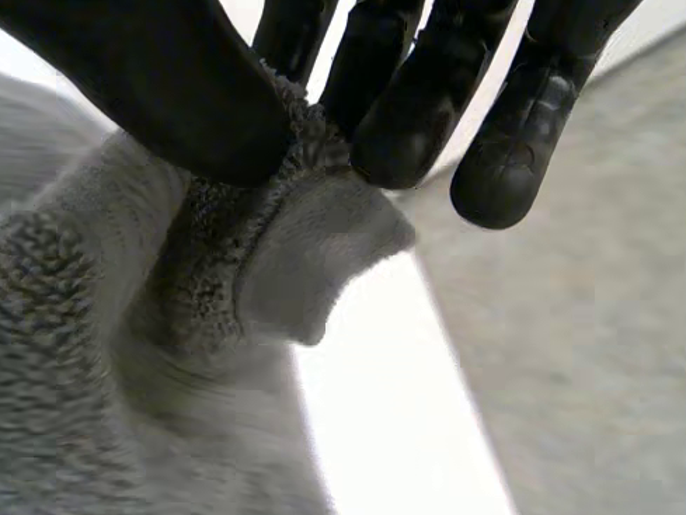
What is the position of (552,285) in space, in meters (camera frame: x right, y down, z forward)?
(0.255, 0.034, 0.688)

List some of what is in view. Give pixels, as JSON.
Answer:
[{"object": "towel", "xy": [284, 247]}]

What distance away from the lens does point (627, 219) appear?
0.676 m

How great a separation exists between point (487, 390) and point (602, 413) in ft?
0.411

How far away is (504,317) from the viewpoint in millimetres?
702

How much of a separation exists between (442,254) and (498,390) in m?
0.212

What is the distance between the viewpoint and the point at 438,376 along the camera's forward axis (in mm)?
593

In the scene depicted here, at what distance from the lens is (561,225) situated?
0.718 m

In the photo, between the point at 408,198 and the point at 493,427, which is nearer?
the point at 493,427

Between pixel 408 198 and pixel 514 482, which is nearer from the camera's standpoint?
pixel 514 482

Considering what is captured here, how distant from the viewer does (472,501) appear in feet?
1.589

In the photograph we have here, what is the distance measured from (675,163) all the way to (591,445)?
0.353 m

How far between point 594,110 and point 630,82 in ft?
0.196

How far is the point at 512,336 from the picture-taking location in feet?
2.246

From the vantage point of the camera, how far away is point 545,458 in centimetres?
60.3

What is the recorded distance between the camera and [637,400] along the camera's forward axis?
58.2cm

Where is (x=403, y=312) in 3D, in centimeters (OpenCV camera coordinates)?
(6.4, 5.8, 60.0)
